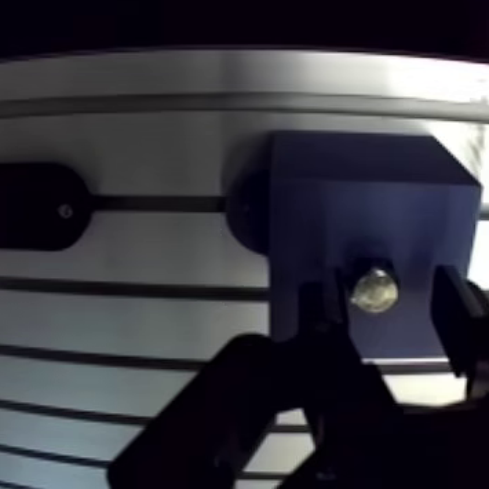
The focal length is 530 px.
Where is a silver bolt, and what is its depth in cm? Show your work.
Location: (375, 295)
Endpoints: (361, 307), (392, 276)
Size in the image = √((392 − 361)² + (307 − 276)²) = 44 px
Actual size ≈ 1.5 cm
Distance from the camera = focal length × actual size ÷ size in the image = 530 × 1.5 ÷ 44 = 18.1 cm
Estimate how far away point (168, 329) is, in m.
0.284
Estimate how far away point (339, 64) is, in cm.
22.5
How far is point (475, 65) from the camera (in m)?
0.225
